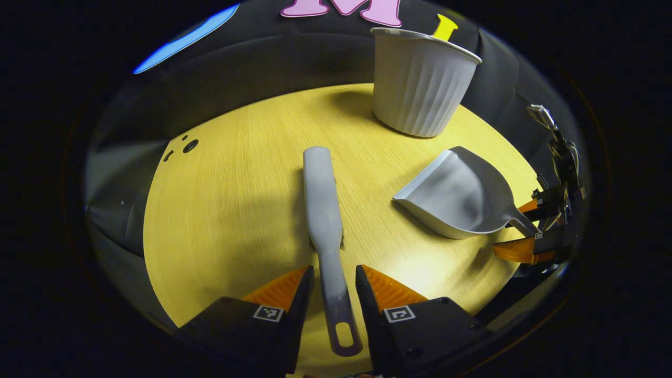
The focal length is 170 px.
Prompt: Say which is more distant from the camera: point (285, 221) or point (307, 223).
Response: It's point (285, 221).

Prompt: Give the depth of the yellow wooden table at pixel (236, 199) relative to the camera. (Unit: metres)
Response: Close to 0.218 m.

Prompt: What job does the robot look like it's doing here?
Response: It seems to be getting ready to sweep the table with a small brush and a dustpan.

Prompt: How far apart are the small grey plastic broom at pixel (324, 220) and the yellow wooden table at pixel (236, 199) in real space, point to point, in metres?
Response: It's about 0.153 m.

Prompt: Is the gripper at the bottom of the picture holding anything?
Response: Its orange-tipped jaws are open on either side of a grey handle, and they don't seem to be gripping it yet.

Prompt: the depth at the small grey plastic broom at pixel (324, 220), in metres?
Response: Roughly 0.151 m.

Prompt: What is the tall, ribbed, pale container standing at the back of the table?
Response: A waste bin

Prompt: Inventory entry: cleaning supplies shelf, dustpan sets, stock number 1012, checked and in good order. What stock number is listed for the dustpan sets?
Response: 1012

